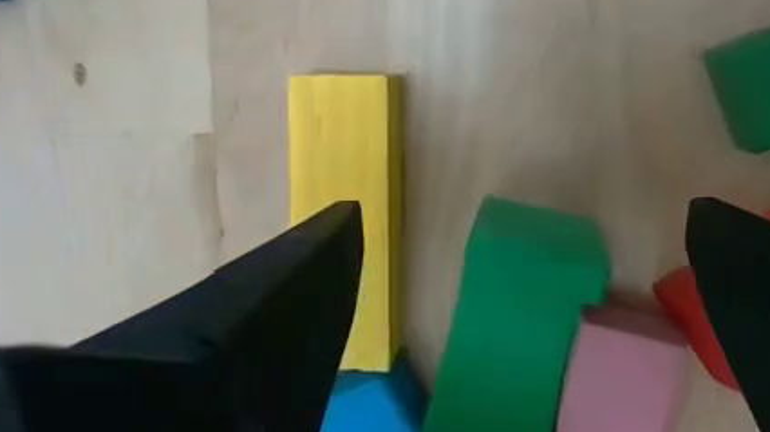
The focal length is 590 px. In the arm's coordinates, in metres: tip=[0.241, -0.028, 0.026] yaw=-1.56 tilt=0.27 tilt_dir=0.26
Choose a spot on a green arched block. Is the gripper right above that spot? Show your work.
Green arched block: pixel (508, 319)
Going straight down, the gripper lands at: (521, 202)
Gap right in the image ≈ -0.002 m
Gap up in the image ≈ -0.024 m
Image right, in the arm's axes = (cos(yaw), sin(yaw)) = (cos(-1.56), sin(-1.56)) = (0.011, -1.000)
Image up, in the arm's axes = (-sin(yaw), cos(yaw)) = (1.000, 0.011)
Move = gap right * image right + gap up * image up = -0.002 * (0.011, -1.000) + (-0.024) * (1.000, 0.011) = (-0.024, 0.002) m
Goal = tip + move = (0.241, -0.028) + (-0.024, 0.002) = (0.217, -0.026) m
Length of the move = sqrt((-0.024)^2 + 0.002^2) = 0.024 m
Lined up (within 0.02 m)? 0.024 >= 0.02, so no
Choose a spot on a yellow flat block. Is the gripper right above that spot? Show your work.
Yellow flat block: pixel (342, 136)
Going straight down, the gripper lands at: (521, 202)
Gap right in the image ≈ -0.040 m
Gap up in the image ≈ 0.017 m
Image right, in the arm's axes = (cos(yaw), sin(yaw)) = (cos(-1.56), sin(-1.56)) = (0.011, -1.000)
Image up, in the arm's axes = (-sin(yaw), cos(yaw)) = (1.000, 0.011)
Move = gap right * image right + gap up * image up = -0.040 * (0.011, -1.000) + 0.017 * (1.000, 0.011) = (0.017, 0.040) m
Goal = tip + move = (0.241, -0.028) + (0.017, 0.040) = (0.258, 0.012) m
Length of the move = sqrt(0.017^2 + 0.040^2) = 0.043 m
Lined up (within 0.02 m)? 0.043 >= 0.02, so no
